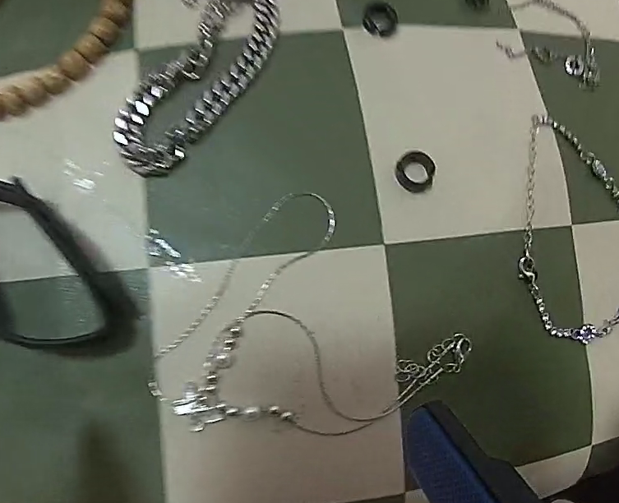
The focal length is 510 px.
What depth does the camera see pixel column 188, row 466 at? About 14.5 cm
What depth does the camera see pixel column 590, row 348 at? About 16.5 cm
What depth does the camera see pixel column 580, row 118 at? About 17.9 cm
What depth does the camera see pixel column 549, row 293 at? About 16.6 cm
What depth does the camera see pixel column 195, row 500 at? About 14.3 cm
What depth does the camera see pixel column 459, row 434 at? About 10.1 cm
